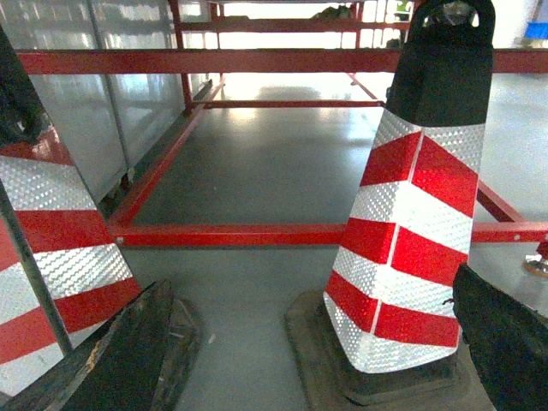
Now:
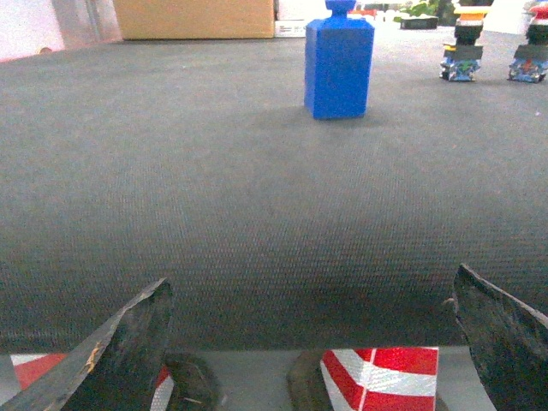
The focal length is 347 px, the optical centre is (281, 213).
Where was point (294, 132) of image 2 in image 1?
out of view
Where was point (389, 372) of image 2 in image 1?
[408, 277]
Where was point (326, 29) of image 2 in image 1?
out of view
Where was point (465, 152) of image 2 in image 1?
out of view
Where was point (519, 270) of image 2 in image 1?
out of view
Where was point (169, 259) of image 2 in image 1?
out of view
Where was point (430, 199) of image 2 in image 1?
out of view
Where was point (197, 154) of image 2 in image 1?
out of view
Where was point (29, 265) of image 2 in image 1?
out of view
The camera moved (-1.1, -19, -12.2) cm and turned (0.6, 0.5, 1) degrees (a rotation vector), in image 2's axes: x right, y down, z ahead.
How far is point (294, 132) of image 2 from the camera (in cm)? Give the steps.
In image 1: out of view, so can't triangulate
Depth ~ 26.7 cm
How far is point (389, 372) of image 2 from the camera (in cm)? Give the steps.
In image 1: (408, 277)
Lens distortion: small
Corrected for the turn = (408, 277) rotated by (-0.6, -0.5, -1) degrees = (406, 278)
Shift in y = 278 - 372 = -94 px
Pixels from centre = 278 - 213 = 65 px
Depth = (focal length * move down - pixels from centre * move ahead) / shift = (347 * (-19) - 65 * (-12.2)) / (-94) = (-6593 - (-793)) / (-94) = -5800 / (-94) = 61.7 cm
